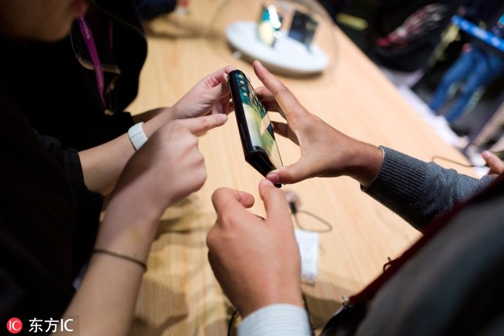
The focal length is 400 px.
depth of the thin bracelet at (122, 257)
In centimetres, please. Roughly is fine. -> Approximately 42 cm
